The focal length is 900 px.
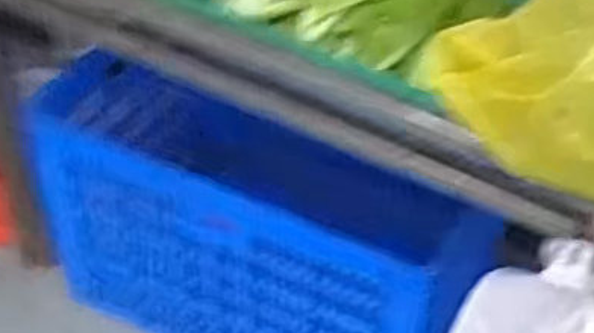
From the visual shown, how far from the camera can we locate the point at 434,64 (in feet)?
2.669

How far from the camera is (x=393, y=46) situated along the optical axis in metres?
0.916

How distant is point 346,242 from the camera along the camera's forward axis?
1.129m

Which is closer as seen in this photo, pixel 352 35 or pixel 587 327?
pixel 587 327

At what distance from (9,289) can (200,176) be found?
578 millimetres

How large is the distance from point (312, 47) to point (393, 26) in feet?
0.270

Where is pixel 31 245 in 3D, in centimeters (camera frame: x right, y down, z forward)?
(-46.1, 14.0, 161.8)

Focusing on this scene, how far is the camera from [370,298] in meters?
1.170

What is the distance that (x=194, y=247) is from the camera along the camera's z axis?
1305mm

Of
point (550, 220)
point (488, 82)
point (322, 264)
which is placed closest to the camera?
point (488, 82)

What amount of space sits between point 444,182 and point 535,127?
0.573 feet

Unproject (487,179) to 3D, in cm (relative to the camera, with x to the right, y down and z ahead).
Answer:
(17.9, 1.2, 83.9)

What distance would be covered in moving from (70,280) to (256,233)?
51.2cm

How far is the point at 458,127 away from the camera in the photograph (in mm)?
816

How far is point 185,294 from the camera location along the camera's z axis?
136.0 centimetres

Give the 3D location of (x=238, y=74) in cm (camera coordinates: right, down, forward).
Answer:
(-6.0, -9.6, 96.2)

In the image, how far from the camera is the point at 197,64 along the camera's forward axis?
984mm

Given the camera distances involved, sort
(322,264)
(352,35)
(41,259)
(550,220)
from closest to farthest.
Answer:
(550,220), (352,35), (322,264), (41,259)

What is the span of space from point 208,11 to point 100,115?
14.77 inches

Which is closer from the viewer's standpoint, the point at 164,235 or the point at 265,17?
the point at 265,17

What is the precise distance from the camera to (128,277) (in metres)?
1.422

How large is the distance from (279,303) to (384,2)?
54.0 cm

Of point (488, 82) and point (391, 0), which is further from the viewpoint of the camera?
point (391, 0)
